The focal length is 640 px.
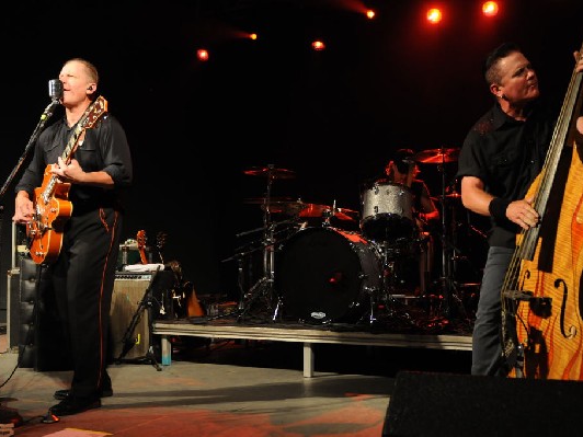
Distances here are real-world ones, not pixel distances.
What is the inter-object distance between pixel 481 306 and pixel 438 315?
419 cm

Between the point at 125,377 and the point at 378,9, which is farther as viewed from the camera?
the point at 378,9

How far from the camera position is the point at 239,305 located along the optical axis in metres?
7.09

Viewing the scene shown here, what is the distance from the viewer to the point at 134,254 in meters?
7.30

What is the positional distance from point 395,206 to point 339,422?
10.3 ft

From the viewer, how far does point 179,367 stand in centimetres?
585

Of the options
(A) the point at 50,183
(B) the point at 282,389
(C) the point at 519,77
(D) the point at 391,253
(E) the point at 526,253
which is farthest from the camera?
(D) the point at 391,253

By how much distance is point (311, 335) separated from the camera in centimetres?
546

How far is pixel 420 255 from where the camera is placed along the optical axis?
7827mm

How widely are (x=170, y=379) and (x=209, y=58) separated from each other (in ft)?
22.7

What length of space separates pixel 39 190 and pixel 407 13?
6995 millimetres

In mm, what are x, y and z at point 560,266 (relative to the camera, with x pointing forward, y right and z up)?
(2212, 922, -165)

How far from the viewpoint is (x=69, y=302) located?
3.90 metres

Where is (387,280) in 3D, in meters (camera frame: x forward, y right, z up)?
(6.57, 0.98, -0.64)

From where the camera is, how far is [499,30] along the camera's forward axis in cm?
884

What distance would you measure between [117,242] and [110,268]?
0.17 meters

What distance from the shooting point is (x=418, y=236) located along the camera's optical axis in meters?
7.31

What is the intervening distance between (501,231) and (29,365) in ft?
14.7

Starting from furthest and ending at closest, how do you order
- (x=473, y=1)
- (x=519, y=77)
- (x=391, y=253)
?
(x=473, y=1) > (x=391, y=253) > (x=519, y=77)

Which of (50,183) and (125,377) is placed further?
(125,377)

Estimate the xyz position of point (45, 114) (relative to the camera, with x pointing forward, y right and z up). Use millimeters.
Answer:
(3604, -1390, 588)

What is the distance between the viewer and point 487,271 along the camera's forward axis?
9.69ft

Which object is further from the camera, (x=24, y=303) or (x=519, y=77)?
(x=24, y=303)
